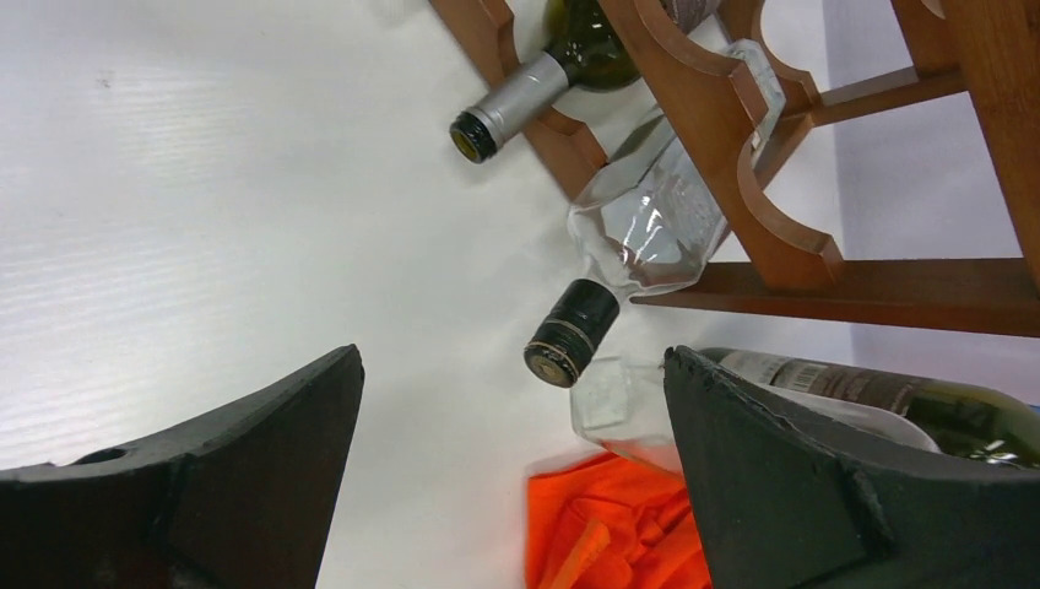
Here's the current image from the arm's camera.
To bring the black cap seen at 579,319 to the wine bottle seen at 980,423, is the motion to the right or to the left in the image?
(A) left (B) right
-> (B) right
with the black cap seen at 579,319 as reference, is the wine bottle up or down in the image
(A) down (B) up
-> (A) down
